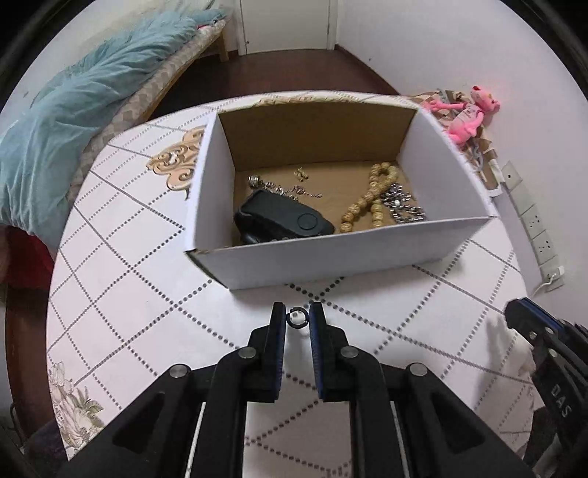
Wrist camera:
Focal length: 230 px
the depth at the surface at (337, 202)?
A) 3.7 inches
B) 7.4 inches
B) 7.4 inches
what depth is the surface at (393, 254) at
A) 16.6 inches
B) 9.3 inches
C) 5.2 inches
C) 5.2 inches
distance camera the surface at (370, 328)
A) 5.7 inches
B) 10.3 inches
A) 5.7 inches
